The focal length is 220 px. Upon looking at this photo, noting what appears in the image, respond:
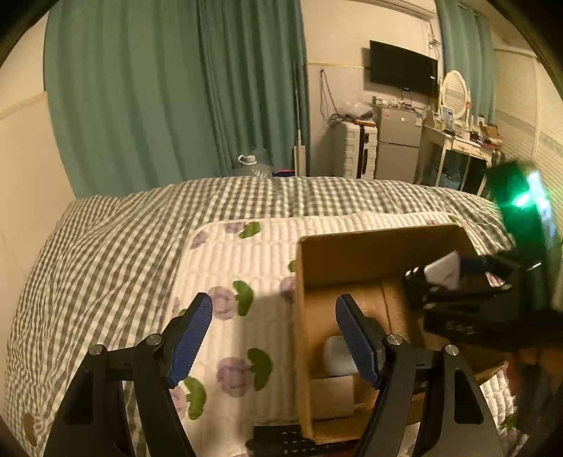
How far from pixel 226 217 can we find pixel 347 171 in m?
1.470

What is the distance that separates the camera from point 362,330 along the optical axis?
0.081 meters

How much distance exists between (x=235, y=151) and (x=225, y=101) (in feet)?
1.753

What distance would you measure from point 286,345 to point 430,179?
86.53 inches

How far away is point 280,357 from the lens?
227mm

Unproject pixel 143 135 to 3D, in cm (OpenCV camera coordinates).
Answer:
(-70.3, -57.0, 92.3)

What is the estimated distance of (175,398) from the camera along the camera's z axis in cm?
16.0

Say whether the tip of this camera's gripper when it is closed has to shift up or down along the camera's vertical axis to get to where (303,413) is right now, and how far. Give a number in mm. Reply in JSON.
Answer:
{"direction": "down", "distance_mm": 89}

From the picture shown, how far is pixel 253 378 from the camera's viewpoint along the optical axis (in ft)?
0.681

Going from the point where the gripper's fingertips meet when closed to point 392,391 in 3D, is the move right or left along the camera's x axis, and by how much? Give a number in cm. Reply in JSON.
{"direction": "right", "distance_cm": 3.8}

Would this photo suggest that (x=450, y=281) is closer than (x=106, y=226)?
Yes

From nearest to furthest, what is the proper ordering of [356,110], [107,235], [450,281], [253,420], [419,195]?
1. [450,281]
2. [253,420]
3. [107,235]
4. [419,195]
5. [356,110]

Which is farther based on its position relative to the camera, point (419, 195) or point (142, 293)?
point (419, 195)

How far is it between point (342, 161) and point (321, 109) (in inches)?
22.03

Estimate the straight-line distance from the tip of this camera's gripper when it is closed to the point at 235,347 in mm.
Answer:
143

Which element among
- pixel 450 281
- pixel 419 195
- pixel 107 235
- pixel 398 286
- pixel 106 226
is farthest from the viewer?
pixel 419 195

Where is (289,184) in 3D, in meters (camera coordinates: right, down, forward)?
(0.038, -0.128, 0.477)

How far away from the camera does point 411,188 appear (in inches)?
17.38

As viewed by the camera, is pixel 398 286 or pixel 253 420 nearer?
pixel 253 420

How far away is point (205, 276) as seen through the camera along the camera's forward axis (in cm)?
29.0

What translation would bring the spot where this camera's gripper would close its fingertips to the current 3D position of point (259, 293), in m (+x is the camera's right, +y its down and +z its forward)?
(-0.018, 0.036, 0.155)

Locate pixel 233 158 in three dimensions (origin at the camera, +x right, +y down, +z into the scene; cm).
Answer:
(-39.9, -84.0, 206.9)

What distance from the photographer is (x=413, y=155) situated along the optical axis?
56.87 inches

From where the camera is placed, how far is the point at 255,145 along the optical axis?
197.7 cm

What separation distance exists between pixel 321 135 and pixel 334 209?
174.2 cm

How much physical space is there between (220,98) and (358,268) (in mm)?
2062

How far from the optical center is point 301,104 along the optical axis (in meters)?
1.688
